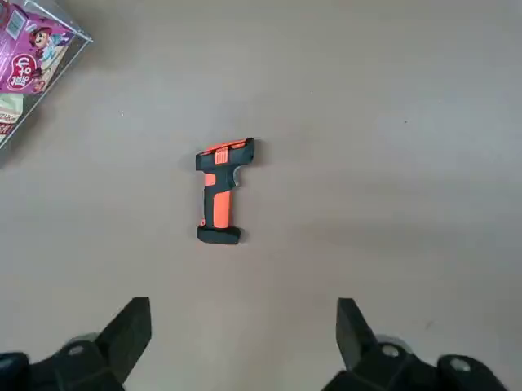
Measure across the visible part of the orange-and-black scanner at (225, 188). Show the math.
Actual size ≈ 17.7 cm
Opposite edges: (225, 143), (225, 243)
Size in pixels = 243 - 143 = 100 px
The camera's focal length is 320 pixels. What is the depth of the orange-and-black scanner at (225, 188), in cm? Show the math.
Distance = focal length × actual size / size in pixels = 320 × 17.7 / 100 = 56.6 cm
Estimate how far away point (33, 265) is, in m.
0.628
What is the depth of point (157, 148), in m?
0.579
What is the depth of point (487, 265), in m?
0.582
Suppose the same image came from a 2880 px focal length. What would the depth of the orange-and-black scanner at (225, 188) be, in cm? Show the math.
Distance = focal length × actual size / size in pixels = 2880 × 17.7 / 100 = 509.8 cm
